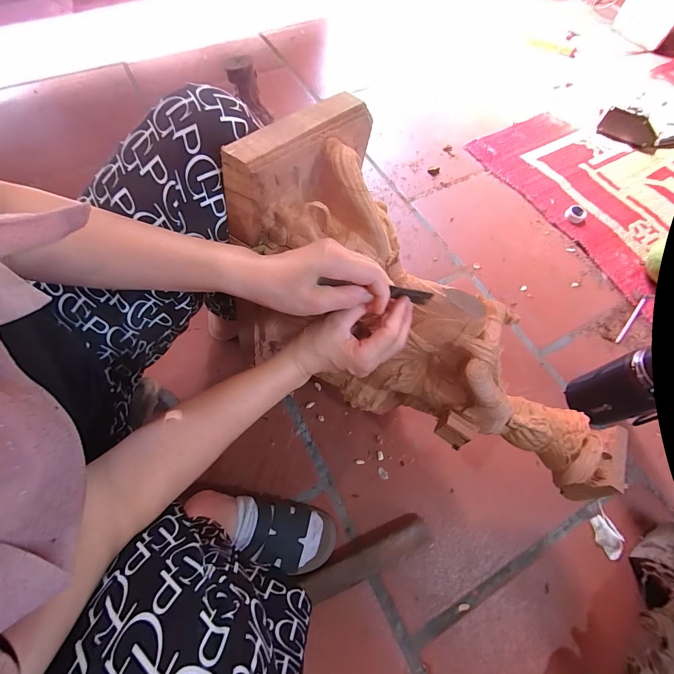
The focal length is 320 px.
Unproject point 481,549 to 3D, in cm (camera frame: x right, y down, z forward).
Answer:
(24.0, 35.3, 53.8)

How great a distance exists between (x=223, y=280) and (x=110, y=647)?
0.244 m

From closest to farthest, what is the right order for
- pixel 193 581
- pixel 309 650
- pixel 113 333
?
pixel 193 581
pixel 113 333
pixel 309 650

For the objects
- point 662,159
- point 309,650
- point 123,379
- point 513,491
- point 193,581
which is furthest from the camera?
point 662,159

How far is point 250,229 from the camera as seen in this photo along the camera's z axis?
0.329 m

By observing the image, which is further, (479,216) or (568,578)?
(479,216)

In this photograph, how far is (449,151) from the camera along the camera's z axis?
982 millimetres

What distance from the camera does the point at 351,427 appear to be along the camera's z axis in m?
0.613

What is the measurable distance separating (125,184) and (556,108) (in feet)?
4.438

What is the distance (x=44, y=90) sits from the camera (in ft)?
3.583

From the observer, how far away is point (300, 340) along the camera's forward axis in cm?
32.5

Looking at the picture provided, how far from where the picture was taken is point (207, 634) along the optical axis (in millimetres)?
199

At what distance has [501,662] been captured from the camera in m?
0.478

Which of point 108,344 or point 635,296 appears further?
point 635,296

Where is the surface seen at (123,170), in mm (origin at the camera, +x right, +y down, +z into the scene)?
(-196, -153, 297)

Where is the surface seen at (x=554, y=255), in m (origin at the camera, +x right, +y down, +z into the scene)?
(0.552, -0.208, 0.821)

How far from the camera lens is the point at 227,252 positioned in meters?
0.278

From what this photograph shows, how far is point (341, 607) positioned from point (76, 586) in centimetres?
43.4

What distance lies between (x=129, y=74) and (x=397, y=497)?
5.139 ft

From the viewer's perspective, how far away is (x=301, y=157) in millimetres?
320

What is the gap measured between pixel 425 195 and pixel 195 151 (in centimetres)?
75.4

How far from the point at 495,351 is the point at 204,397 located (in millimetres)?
314

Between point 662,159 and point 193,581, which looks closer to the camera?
point 193,581
